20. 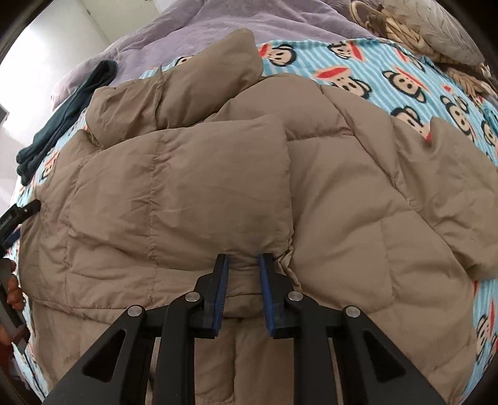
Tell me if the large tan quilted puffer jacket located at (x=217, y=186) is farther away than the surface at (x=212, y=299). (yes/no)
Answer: Yes
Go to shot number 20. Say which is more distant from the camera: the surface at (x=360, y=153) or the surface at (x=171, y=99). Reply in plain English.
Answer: The more distant is the surface at (x=171, y=99).
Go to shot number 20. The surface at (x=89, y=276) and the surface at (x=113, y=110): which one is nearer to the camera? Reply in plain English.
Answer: The surface at (x=89, y=276).
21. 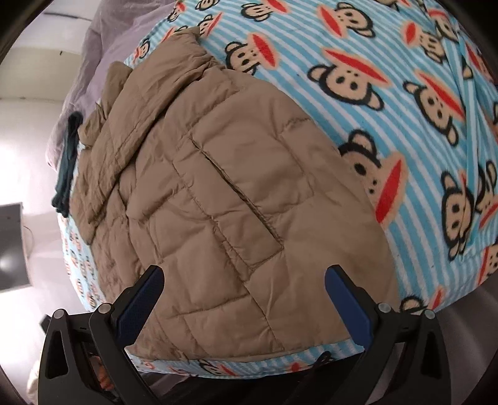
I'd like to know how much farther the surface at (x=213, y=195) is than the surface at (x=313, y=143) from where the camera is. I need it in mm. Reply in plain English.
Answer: Just about 39 millimetres.
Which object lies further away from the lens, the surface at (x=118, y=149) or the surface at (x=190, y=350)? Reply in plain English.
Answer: The surface at (x=118, y=149) is farther.
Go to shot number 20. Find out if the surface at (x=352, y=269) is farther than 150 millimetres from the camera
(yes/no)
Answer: No
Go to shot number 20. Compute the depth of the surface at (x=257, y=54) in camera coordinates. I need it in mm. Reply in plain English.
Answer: I'd say 141 millimetres.
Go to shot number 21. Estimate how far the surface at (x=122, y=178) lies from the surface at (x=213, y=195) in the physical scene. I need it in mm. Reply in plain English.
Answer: 201 millimetres
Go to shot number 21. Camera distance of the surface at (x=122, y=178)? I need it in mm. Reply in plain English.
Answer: Roughly 263 millimetres.
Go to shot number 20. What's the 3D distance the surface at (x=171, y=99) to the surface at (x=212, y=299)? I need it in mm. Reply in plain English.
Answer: ~161 millimetres
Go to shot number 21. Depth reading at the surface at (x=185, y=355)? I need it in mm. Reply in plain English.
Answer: About 201 millimetres from the camera.
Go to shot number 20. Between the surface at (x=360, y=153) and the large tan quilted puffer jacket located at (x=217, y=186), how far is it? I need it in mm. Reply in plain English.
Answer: They're about 99 millimetres apart.
